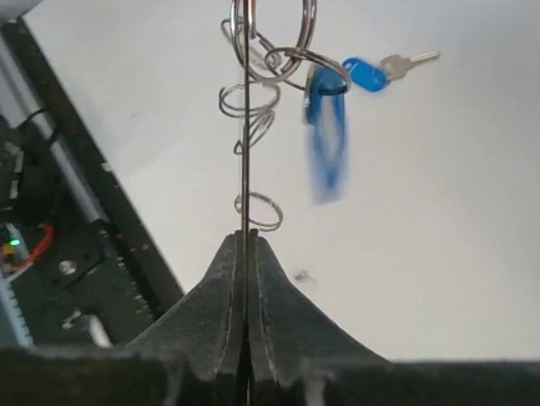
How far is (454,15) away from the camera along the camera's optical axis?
0.495 m

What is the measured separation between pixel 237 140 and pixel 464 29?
0.762ft

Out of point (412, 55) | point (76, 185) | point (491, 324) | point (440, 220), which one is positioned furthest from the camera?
point (76, 185)

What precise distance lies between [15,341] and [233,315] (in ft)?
1.664

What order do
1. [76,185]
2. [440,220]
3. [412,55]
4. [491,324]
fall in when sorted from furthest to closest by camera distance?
[76,185], [412,55], [440,220], [491,324]

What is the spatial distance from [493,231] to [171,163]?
0.300m

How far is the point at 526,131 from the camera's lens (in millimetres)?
449

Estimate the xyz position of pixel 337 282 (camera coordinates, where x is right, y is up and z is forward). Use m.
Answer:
(0.056, -0.067, 0.457)

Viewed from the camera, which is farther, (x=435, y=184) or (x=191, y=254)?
(x=191, y=254)

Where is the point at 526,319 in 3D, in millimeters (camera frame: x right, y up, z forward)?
(192, -87, 411)

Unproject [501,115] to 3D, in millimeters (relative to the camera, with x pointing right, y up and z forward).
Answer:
(196, 74, 458)

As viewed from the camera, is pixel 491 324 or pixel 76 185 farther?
pixel 76 185

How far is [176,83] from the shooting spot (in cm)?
56.0

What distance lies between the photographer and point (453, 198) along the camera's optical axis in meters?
0.450

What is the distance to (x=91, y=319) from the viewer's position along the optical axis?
1.653 feet

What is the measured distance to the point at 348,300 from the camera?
17.73 inches

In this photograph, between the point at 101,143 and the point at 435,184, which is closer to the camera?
the point at 435,184

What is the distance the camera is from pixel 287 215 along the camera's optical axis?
485 mm

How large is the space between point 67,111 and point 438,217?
40.9cm

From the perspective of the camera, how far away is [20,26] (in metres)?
0.663

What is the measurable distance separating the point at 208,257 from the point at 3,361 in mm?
466

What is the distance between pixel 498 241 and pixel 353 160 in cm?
13.6

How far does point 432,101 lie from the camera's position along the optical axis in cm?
47.8
